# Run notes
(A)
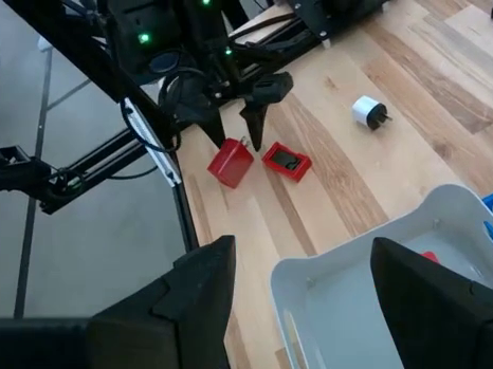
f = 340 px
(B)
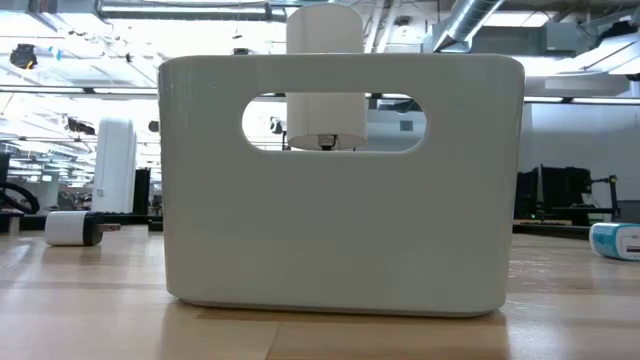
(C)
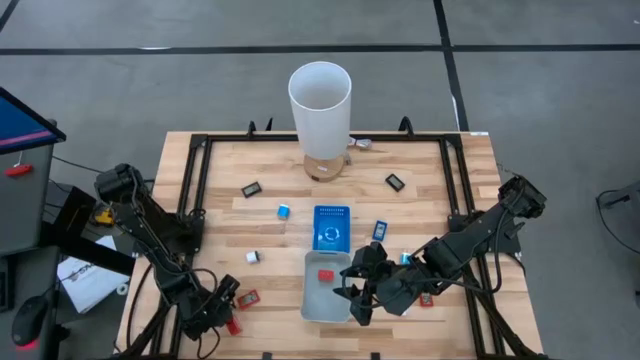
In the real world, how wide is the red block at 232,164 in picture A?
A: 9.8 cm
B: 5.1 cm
B
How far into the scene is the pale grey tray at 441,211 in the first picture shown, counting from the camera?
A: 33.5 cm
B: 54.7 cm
A
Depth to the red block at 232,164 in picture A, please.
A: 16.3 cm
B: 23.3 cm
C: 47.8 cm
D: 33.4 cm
C
